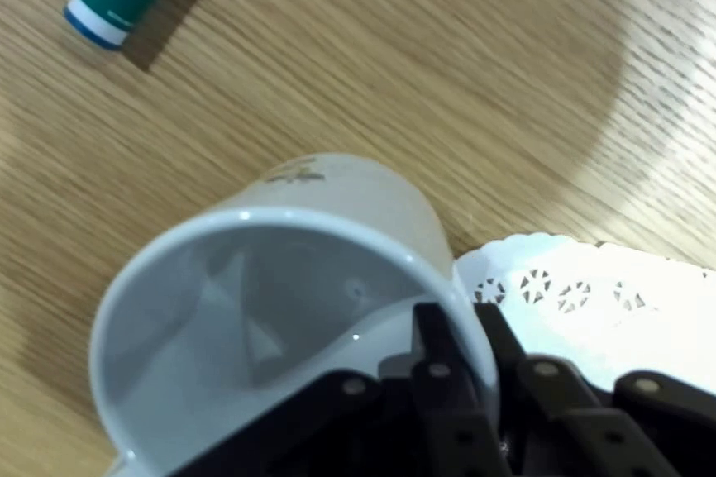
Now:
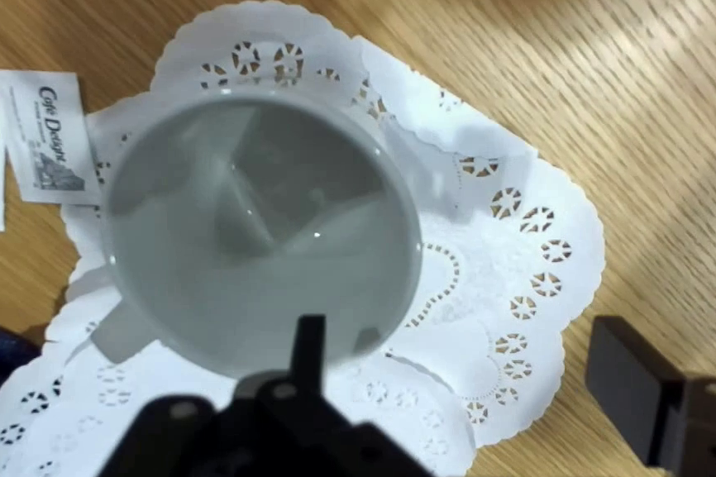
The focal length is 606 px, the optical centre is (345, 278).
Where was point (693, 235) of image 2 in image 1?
out of view
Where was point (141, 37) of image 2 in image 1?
hidden
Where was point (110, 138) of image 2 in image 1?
hidden
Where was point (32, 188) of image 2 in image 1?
hidden
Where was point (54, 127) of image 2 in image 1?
hidden
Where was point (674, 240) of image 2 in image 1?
out of view
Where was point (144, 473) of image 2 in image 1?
on the gripper
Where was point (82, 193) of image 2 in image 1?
hidden
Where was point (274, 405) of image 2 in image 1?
on the gripper
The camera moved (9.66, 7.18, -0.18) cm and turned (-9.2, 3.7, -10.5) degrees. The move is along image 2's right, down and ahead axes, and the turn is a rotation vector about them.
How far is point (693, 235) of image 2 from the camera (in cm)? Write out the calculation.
Match in image 1: out of view, so can't triangulate
Depth ≈ 25.4 cm
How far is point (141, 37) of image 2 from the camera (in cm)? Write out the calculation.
Match in image 1: hidden, so can't triangulate
Depth ≈ 23.6 cm
